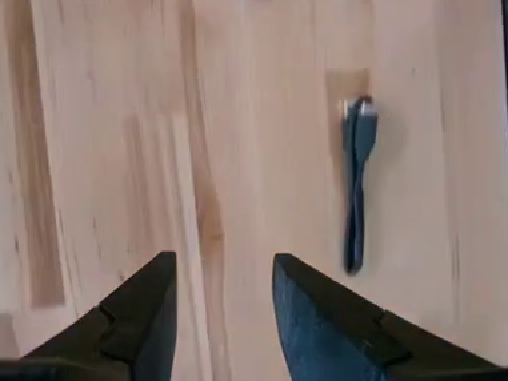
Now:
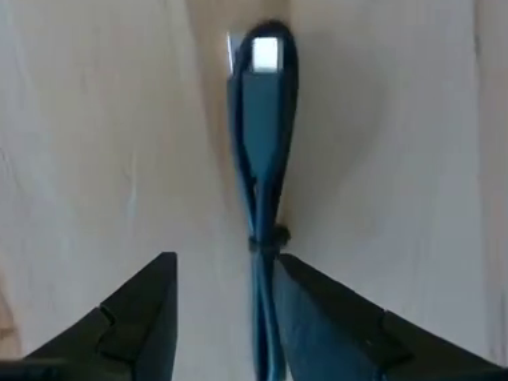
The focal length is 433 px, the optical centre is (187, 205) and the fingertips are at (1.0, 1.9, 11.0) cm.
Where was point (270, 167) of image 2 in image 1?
[364, 156]
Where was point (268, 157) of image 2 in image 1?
[365, 152]
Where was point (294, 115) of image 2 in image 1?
[375, 137]
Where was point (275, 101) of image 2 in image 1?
[371, 128]
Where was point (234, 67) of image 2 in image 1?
[348, 114]
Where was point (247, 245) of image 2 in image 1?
[346, 195]
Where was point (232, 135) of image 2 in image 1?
[349, 142]
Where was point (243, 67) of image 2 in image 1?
[357, 113]
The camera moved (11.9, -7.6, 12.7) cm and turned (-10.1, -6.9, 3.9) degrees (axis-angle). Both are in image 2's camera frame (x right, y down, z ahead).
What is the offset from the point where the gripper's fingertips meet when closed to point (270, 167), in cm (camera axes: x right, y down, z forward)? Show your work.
Same point in image 1: (364, 156)
Lens distortion: small
With the camera's turn undone = (364, 156) rotated by (10.1, 6.9, -3.9) degrees = (430, 55)
Shift in x = 430 − 270 = 160 px
Pixels from centre = 430 − 187 = 243 px
Depth = (focal length × move right − pixels from centre × move ahead) / shift = (433 × 11.9 − 243 × 12.7) / 160 = (5152.7 − 3086.1) / 160 = 2066.6 / 160 = 12.9 cm
Right of the camera = (x − centre x) × depth / focal length = (270 − 187) × 12.9 / 433 = 2.5 cm
Down from the camera = (y − centre y) × depth / focal length = (167 − 205) × 12.9 / 433 = -1.1 cm
Offset = (right, down, depth) − fingertips = (2.5, -1.1, 12.9) − (1.0, 1.9, 11.0) = (1.5, -3.0, 1.9) cm
If I closed now, would that point be between the fingertips? no
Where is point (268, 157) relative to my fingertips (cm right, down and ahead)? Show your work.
Same point in image 1: (365, 152)
Lens distortion: small
With the camera's turn undone = (365, 152) rotated by (10.1, 6.9, -3.9) degrees = (432, 51)
Shift in x = 432 − 268 = 164 px
Pixels from centre = 432 − 187 = 245 px
Depth = (focal length × move right − pixels from centre × move ahead) / shift = (433 × 11.9 − 245 × 12.7) / 164 = (5152.7 − 3111.5) / 164 = 2041.2 / 164 = 12.4 cm
Right of the camera = (x − centre x) × depth / focal length = (268 − 187) × 12.4 / 433 = 2.3 cm
Down from the camera = (y − centre y) × depth / focal length = (157 − 205) × 12.4 / 433 = -1.4 cm
Offset = (right, down, depth) − fingertips = (2.3, -1.4, 12.4) − (1.0, 1.9, 11.0) = (1.3, -3.3, 1.4) cm
If I closed now, would that point be between the fingertips? no
